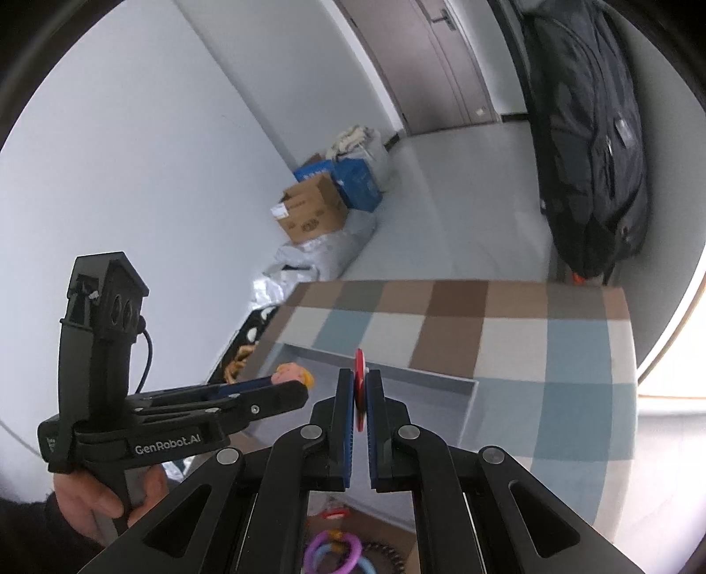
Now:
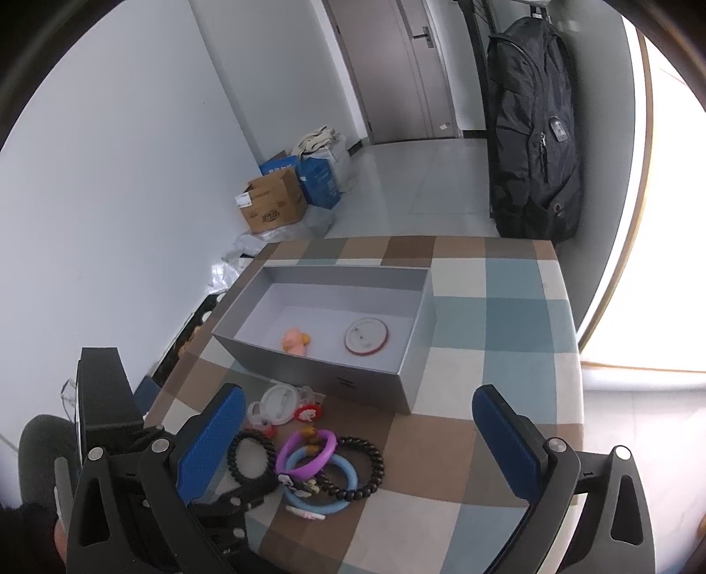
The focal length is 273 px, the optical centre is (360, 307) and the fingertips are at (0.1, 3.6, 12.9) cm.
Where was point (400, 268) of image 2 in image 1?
[443, 376]
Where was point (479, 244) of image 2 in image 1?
[540, 298]
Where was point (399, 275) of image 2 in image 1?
[442, 382]
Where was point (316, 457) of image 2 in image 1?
[342, 566]
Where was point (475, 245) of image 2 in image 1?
[534, 298]
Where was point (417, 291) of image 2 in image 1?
[464, 396]
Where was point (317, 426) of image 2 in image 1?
[344, 527]
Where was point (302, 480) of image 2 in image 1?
out of view
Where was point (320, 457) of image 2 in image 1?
[345, 566]
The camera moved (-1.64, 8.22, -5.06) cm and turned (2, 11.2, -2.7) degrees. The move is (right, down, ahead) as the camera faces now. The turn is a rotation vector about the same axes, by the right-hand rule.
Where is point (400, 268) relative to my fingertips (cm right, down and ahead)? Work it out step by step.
Same point in image 1: (443, 376)
Lens distortion: small
Corrected for the turn = (443, 376) rotated by (-2, -11.2, 2.7) degrees = (384, 386)
Shift in y = 386 - 268 = 118 px
Pixels from centre = 386 - 307 = 79 px
Depth = (focal length × move down - pixels from centre × move ahead) / shift = (273 × 8.22 - 79 × (-5.06)) / 118 = (2244.06 - (-399.74)) / 118 = 2643.8 / 118 = 22.4 cm
Right of the camera = (x - centre x) × depth / focal length = (400 - 360) × 22.4 / 273 = 3.3 cm
Down from the camera = (y - centre y) × depth / focal length = (268 - 307) × 22.4 / 273 = -3.2 cm
From the fingertips = (right, down, depth) - fingertips = (3.3, -3.2, 22.4) - (0.1, 3.6, 12.9) = (3.2, -6.8, 9.5) cm
Between the fingers? no
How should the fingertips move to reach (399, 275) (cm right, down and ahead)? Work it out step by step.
Same point in image 1: (442, 382)
Lens distortion: small
Corrected for the turn = (442, 382) rotated by (-2, -11.2, 2.7) degrees = (383, 392)
Shift in y = 392 - 275 = 117 px
Pixels from centre = 392 - 307 = 85 px
Depth = (focal length × move down - pixels from centre × move ahead) / shift = (273 × 8.22 - 85 × (-5.06)) / 117 = (2244.06 - (-430.1)) / 117 = 2674.16 / 117 = 22.9 cm
Right of the camera = (x - centre x) × depth / focal length = (399 - 360) × 22.9 / 273 = 3.3 cm
Down from the camera = (y - centre y) × depth / focal length = (275 - 307) × 22.9 / 273 = -2.7 cm
From the fingertips = (right, down, depth) - fingertips = (3.3, -2.7, 22.9) - (0.1, 3.6, 12.9) = (3.2, -6.3, 10.0) cm
Between the fingers? no
